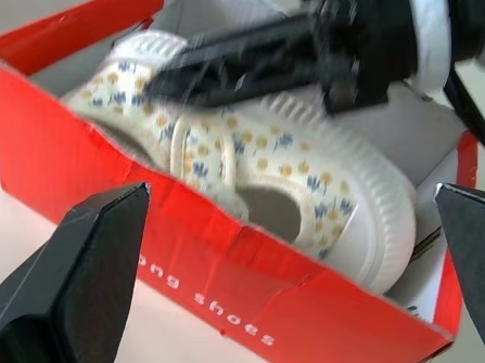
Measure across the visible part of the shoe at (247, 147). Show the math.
Physical size ≈ 15.6 cm
Opposite edges: (101, 66), (414, 240)
Apparent size = √((414 - 101)² + (240 - 66)²) = 358 px
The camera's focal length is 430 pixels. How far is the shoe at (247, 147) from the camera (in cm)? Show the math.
Depth = focal length × physical size / apparent size = 430 × 15.6 / 358 = 18.7 cm
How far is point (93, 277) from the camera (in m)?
0.07
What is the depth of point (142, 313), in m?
0.19
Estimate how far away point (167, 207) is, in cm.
14.7
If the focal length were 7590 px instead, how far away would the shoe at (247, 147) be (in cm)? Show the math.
Depth = focal length × physical size / apparent size = 7590 × 15.6 / 358 = 330.7 cm
